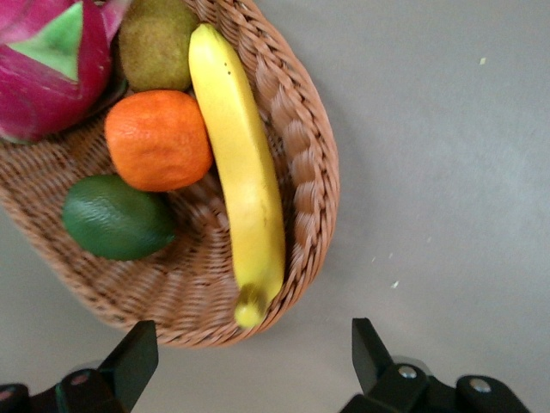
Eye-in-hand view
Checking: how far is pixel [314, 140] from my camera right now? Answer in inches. It's roughly 7.9 inches from the lens.
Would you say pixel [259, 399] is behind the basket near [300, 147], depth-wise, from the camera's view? Yes.
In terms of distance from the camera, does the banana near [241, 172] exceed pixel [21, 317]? No.
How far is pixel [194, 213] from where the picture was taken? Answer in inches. It's 11.3 inches away.
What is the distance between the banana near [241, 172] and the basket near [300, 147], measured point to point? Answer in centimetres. Around 4.4 centimetres, point to point.
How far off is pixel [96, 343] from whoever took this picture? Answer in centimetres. It's roughly 34.9 centimetres from the lens.
